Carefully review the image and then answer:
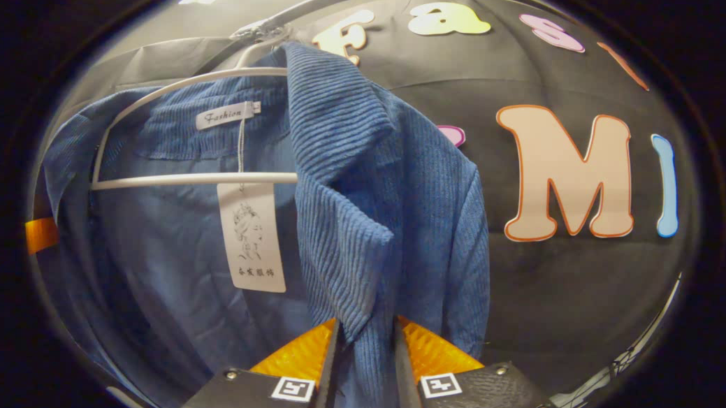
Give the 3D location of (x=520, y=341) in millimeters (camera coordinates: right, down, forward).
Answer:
(373, 347, 322)

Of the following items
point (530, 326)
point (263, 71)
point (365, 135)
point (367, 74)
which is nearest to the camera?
point (365, 135)

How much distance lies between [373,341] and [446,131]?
0.437m

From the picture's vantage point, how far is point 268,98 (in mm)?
142

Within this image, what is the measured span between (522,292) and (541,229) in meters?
0.155

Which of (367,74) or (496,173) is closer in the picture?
(496,173)

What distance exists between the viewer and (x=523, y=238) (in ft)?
1.147

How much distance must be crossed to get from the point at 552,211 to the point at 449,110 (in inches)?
12.33

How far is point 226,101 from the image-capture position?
13.3 centimetres

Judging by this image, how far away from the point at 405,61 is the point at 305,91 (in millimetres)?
520

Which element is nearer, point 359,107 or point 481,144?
point 359,107

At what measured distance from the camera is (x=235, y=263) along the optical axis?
0.130m

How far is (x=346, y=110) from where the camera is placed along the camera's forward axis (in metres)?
0.111

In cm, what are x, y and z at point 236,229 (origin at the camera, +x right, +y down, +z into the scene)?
(-8.3, 1.7, 12.8)

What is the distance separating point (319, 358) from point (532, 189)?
0.441 meters

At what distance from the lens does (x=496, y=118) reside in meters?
0.361

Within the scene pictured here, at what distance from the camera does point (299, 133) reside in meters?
0.109

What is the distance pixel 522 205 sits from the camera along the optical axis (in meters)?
0.348

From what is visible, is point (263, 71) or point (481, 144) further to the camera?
point (481, 144)

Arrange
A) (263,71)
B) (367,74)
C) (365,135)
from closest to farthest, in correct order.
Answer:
1. (365,135)
2. (263,71)
3. (367,74)

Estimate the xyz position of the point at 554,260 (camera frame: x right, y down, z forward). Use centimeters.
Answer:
(39.0, 11.4, 31.2)

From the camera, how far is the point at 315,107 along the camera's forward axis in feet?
0.354

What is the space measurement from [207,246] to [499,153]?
0.472 m
